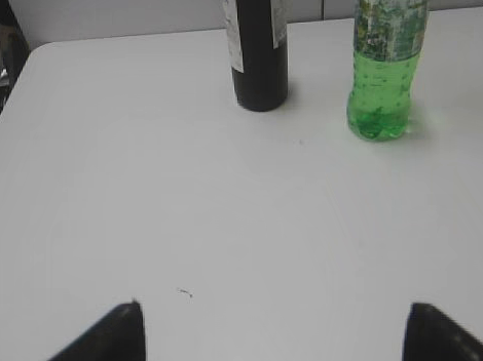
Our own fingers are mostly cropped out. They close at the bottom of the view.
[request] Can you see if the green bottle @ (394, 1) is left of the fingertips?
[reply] No
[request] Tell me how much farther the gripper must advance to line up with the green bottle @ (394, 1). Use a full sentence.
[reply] The remaining forward travel before the fingers are even with the green bottle @ (394, 1) is 30.7 centimetres.
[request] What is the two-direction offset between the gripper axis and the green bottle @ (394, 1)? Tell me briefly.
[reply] It's 9.3 centimetres right and 8.4 centimetres up.
